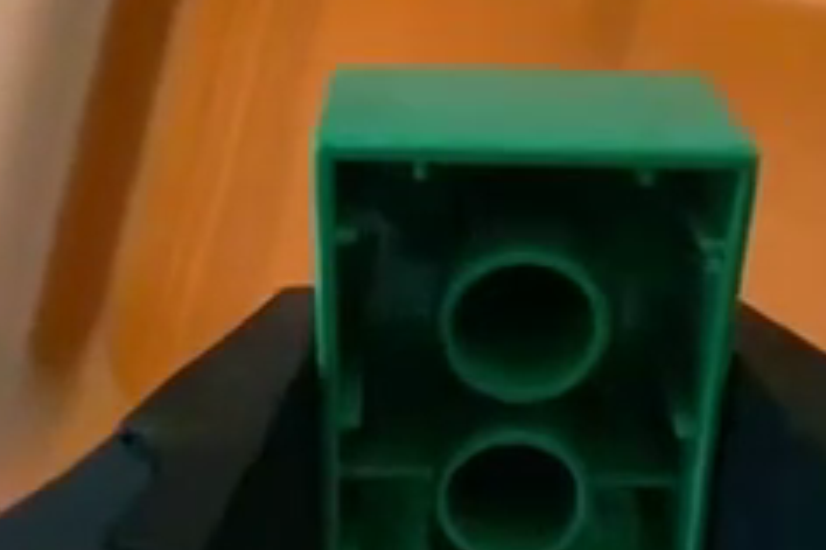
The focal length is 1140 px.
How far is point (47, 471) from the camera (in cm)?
21.3
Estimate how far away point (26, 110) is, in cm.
19.3
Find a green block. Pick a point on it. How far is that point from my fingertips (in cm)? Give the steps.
Where the fingertips would meet: pixel (505, 349), depth ~ 11.0 cm
Green block: pixel (526, 190), depth ~ 8.7 cm
Forward = object depth - fingertip depth = 8.7 - 11.0 = -2.3 cm
Right of the fingertips ~ 0.0 cm
Down from the fingertips ~ -1.6 cm
Total distance = sqrt(forward**2 + right**2 + down**2) = sqrt((-2.3)**2 + 0.0**2 + (-1.6)**2) = 2.8 cm
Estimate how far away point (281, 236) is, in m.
0.214
